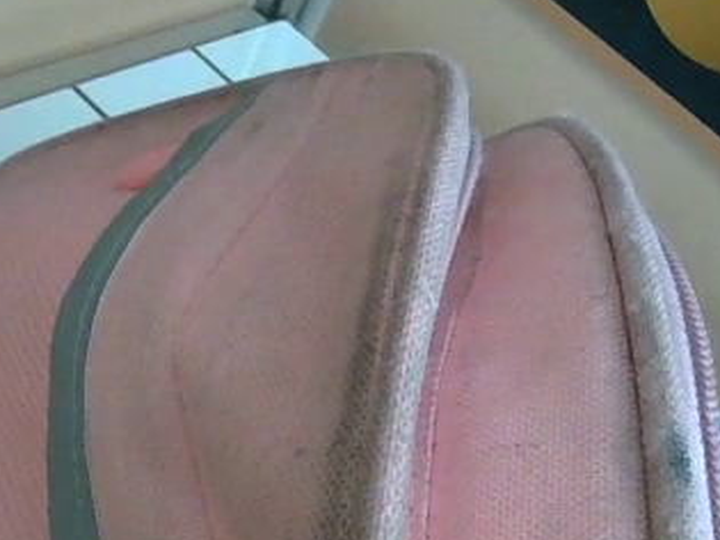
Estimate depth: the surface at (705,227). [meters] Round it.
Approx. 0.61 m

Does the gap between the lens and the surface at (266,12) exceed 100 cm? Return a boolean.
False

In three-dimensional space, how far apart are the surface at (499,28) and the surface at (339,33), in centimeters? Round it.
Approx. 13 cm

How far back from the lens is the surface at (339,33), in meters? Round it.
Approx. 0.71 m

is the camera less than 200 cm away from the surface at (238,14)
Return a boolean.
True

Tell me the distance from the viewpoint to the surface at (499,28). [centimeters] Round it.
Approx. 64 cm

